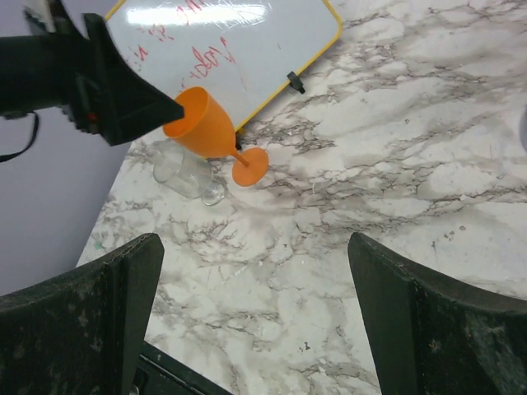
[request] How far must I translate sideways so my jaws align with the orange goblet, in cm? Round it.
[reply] left by 7
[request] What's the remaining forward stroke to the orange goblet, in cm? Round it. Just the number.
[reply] 26
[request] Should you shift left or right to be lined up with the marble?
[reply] right
